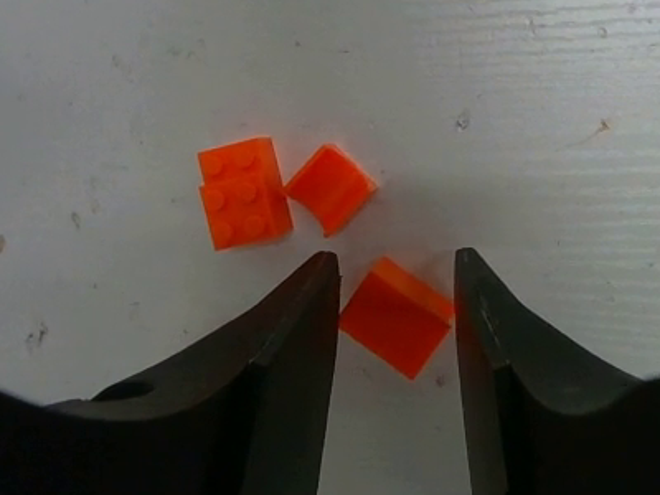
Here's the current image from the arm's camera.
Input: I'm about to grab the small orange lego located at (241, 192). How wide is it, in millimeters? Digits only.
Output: 19
